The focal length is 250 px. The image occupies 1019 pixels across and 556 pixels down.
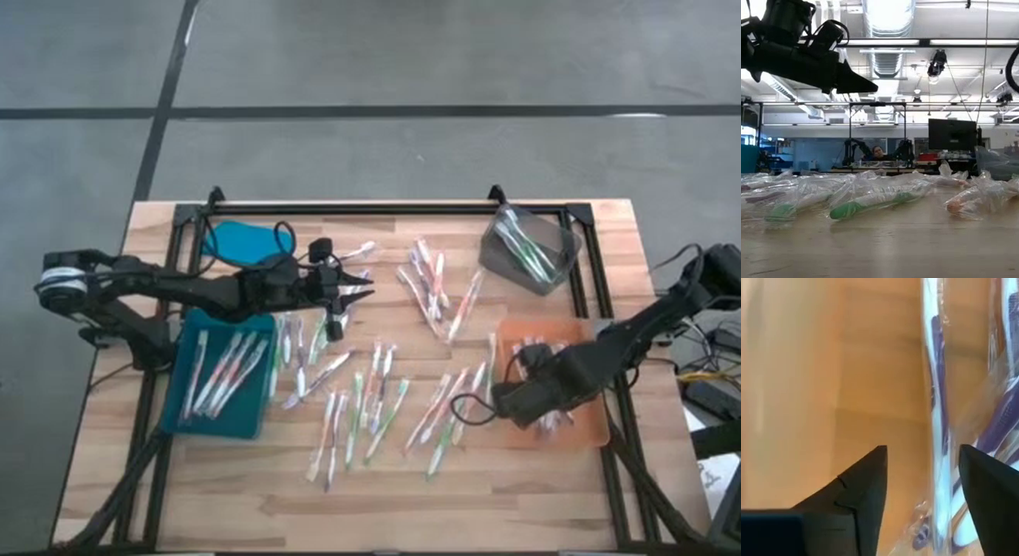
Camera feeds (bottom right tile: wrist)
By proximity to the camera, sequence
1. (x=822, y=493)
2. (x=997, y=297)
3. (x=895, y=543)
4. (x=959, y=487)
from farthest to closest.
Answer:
(x=895, y=543) → (x=959, y=487) → (x=997, y=297) → (x=822, y=493)

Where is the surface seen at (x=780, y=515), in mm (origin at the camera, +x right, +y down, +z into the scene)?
(-14, 14, 37)

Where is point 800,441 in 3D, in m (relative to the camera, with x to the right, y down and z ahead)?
(-0.043, 0.013, 0.144)

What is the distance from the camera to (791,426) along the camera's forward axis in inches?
5.55

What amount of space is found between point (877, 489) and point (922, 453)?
2.29 inches

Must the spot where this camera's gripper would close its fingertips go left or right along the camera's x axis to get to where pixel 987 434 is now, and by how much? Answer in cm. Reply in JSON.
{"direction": "right", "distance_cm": 3.2}

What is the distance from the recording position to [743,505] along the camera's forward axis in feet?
0.536

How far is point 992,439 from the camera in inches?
4.66

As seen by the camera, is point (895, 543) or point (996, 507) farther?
point (895, 543)

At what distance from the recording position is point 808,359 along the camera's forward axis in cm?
12.8

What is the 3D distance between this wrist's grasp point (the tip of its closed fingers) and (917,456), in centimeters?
3.1

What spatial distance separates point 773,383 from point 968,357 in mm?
99

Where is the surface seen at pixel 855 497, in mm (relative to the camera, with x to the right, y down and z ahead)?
(-6, 20, 64)

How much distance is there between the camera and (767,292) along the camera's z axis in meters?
0.120

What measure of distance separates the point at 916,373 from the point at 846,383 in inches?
1.40

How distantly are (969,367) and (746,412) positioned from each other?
11.9 centimetres

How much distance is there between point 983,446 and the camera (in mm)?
120

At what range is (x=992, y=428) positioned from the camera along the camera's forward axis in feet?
0.389

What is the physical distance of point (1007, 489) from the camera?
0.214ft

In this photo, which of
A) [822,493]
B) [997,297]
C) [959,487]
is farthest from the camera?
[959,487]

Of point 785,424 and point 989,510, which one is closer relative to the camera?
point 989,510

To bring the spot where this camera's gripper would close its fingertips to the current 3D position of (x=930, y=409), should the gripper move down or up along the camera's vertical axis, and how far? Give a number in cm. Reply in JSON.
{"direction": "up", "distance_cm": 2.2}

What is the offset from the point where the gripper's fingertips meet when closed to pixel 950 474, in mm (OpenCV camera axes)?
(16, 13, 24)

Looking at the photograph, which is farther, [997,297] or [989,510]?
[997,297]

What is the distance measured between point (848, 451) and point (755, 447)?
0.174 feet

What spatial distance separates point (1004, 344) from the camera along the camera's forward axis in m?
0.112

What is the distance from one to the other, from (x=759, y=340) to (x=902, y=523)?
12.9 centimetres
